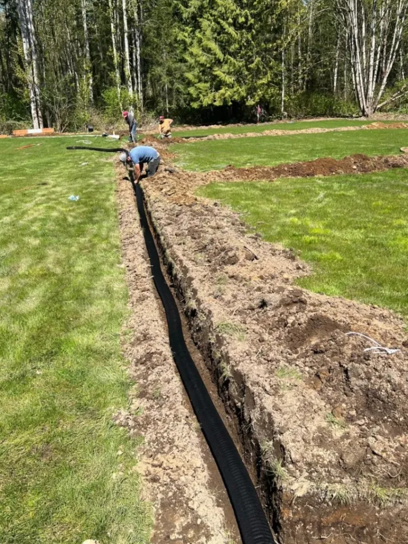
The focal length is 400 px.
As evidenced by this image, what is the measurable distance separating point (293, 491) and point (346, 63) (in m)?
43.0

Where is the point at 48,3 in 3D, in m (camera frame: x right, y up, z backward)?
(-12.80, 22.12, -31.51)

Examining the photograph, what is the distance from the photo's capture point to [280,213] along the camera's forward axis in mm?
7192

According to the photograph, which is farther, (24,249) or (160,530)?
(24,249)

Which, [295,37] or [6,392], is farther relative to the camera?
[295,37]

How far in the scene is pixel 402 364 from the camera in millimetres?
3116

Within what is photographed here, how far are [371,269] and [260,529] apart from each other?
3.31 meters

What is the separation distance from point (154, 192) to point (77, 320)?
5.60 m

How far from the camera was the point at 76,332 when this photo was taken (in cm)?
413

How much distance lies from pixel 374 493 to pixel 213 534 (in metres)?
0.98

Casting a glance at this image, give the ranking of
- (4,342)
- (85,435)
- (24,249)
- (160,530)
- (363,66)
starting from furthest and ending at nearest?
(363,66) > (24,249) > (4,342) > (85,435) > (160,530)

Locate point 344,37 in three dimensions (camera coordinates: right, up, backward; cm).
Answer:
(1203, 2014, -3373)

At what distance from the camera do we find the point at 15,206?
822 centimetres

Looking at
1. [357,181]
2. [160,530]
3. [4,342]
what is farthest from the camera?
[357,181]

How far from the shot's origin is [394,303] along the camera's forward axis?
407cm

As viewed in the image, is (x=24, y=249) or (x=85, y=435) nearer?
(x=85, y=435)

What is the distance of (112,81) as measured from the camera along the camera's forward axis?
35.6 metres

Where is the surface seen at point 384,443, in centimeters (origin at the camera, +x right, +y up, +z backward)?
(115, -110, -261)

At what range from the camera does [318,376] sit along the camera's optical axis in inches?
124

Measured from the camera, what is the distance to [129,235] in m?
7.00

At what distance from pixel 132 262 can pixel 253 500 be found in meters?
3.96

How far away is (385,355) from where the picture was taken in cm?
317

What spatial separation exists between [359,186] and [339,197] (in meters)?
1.12
